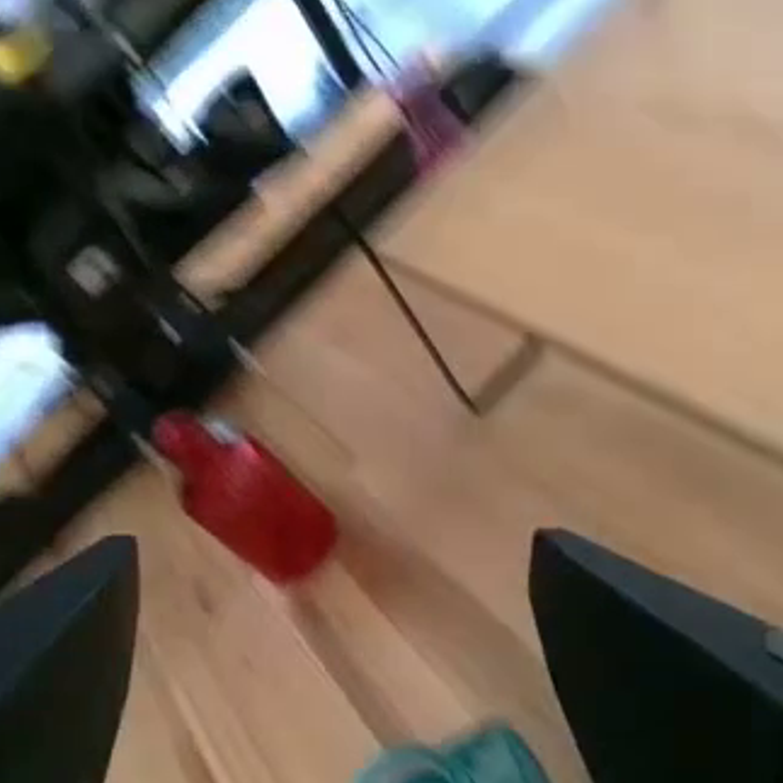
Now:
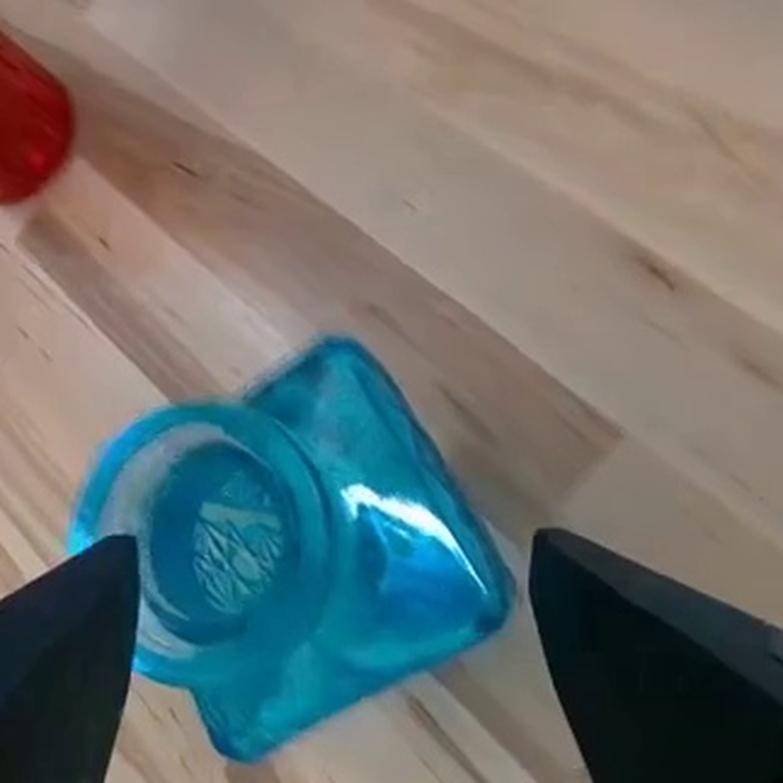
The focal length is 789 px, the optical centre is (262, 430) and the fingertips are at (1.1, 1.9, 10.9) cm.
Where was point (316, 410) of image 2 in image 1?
[486, 765]
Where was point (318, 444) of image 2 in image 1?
out of view
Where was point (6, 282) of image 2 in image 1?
[272, 637]
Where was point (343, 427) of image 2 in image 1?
[502, 781]
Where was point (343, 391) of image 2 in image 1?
[503, 759]
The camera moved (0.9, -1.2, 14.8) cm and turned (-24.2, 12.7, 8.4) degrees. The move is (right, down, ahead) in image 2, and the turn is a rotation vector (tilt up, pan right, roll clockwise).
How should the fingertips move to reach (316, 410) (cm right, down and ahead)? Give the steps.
In image 1: (486, 765)
Lens distortion: small, but there's too little parallax to triangulate reliably
Estimated depth ≈ 15.3 cm
Right of the camera = (x - centre x) · depth / focal length = (316 - 262) · 15.3 / 789 = 1.0 cm
Down from the camera = (y - centre y) · depth / focal length = (410 - 430) · 15.3 / 789 = -0.4 cm
Offset = (right, down, depth) - fingertips = (1.0, -0.4, 15.3) - (1.1, 1.9, 10.9) = (-0.1, -2.3, 4.4) cm
Between the fingers? no
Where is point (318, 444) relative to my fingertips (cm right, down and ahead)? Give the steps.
In image 1: out of view, so can't triangulate
Estimated depth ≈ 15.1 cm
Right of the camera = (x - centre x) · depth / focal length = (318 - 262) · 15.1 / 789 = 1.1 cm
Down from the camera = (y - centre y) · depth / focal length = (444 - 430) · 15.1 / 789 = 0.3 cm
Offset = (right, down, depth) - fingertips = (1.1, 0.3, 15.1) - (1.1, 1.9, 10.9) = (0.0, -1.6, 4.2) cm
Between the fingers? no
